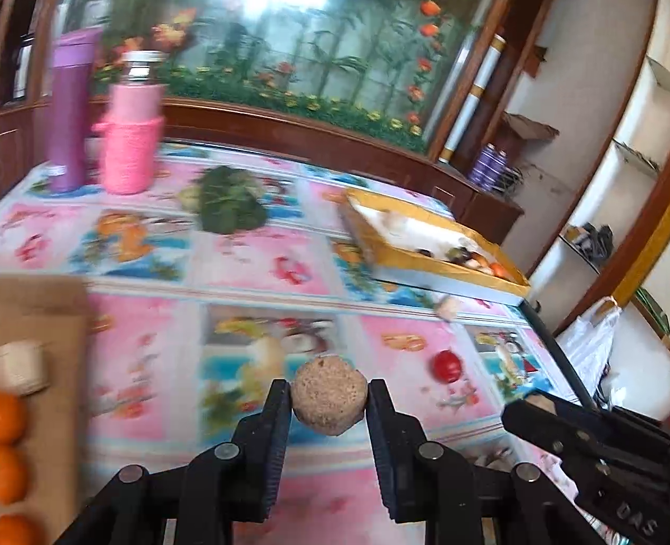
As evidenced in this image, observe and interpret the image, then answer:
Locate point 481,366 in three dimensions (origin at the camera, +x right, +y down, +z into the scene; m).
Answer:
(0.163, 0.101, 0.322)

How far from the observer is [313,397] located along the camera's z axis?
0.353 ft

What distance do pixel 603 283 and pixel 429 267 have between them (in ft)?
3.684

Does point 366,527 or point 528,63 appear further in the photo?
point 528,63

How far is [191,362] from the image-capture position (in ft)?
0.693

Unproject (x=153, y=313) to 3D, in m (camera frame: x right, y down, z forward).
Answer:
(-0.147, 0.030, 0.231)

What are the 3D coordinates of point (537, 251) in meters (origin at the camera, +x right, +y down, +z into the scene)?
(1.062, -0.134, 1.466)

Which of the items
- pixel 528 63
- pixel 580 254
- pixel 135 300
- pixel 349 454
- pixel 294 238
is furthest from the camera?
pixel 528 63

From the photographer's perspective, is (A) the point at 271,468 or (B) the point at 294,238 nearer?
(A) the point at 271,468

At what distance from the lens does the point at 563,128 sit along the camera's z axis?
133.2 centimetres

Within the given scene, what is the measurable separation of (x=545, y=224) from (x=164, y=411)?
1786 mm

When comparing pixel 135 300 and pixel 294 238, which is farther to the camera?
pixel 294 238

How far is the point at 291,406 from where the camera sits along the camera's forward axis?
0.367 feet

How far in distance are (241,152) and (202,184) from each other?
0.238 m

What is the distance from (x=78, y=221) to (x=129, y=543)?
368mm

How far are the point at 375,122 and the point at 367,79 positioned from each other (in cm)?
20.0

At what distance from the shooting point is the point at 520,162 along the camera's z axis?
62.40 inches

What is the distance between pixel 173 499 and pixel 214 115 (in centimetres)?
124.8

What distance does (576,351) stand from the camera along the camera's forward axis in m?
0.865

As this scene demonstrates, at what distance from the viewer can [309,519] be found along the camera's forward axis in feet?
0.490

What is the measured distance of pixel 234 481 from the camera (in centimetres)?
6.5

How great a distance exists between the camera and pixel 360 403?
0.360 ft

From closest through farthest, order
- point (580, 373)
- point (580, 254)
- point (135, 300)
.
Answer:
point (135, 300), point (580, 373), point (580, 254)
